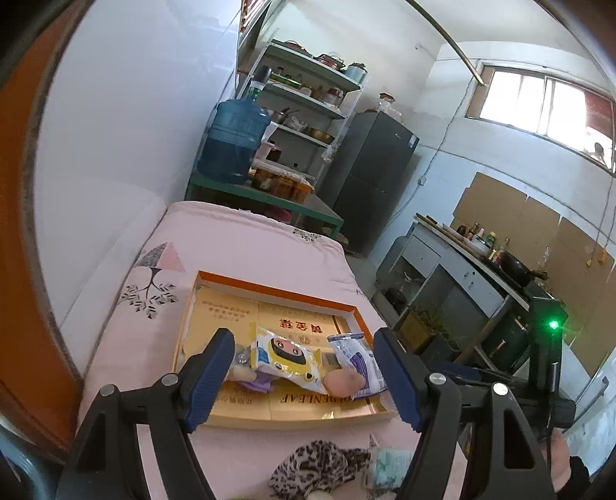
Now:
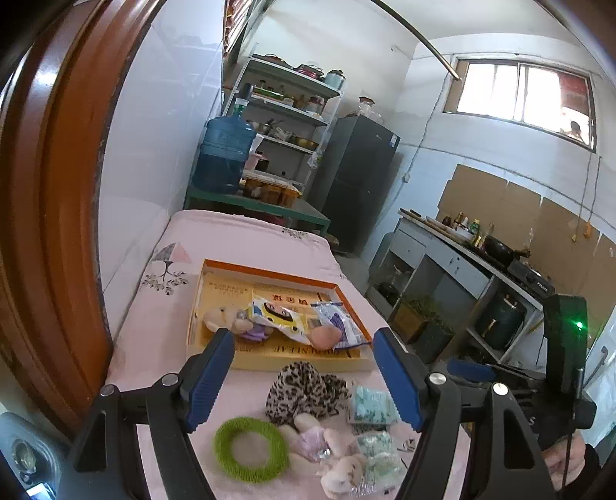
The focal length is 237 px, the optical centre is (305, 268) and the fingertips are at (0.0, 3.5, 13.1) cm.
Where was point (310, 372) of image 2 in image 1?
[331, 453]
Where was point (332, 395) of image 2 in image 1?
[353, 469]
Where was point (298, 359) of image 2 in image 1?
[312, 420]
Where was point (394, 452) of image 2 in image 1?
out of view
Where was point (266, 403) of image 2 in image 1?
[271, 477]
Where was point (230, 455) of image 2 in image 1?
out of view
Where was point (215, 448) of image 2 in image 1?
out of view
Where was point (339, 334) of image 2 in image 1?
[361, 382]
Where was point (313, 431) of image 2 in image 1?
out of view
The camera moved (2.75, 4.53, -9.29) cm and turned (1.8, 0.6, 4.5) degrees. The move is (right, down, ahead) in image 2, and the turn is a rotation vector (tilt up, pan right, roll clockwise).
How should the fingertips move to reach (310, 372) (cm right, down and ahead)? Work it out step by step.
Same point in image 1: (331, 453)
Lens distortion: too large to triangulate
Estimated depth ≈ 24.2 cm
Right of the camera ≈ 0.5 cm
Down from the camera ≈ 11.4 cm
Offset = (right, down, depth) - fingertips = (0.5, 11.4, 24.2) - (0.0, 3.5, 13.1) = (0.5, 7.9, 11.1) cm
Between the fingers? no
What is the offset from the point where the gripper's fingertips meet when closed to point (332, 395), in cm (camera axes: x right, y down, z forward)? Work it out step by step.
Same point in image 1: (353, 469)
Lens distortion: too large to triangulate
Estimated depth ≈ 24.7 cm
Right of the camera ≈ 3.1 cm
Down from the camera ≈ 14.9 cm
Offset = (right, down, depth) - fingertips = (3.1, 14.9, 24.7) - (0.0, 3.5, 13.1) = (3.1, 11.4, 11.6) cm
Between the fingers? no
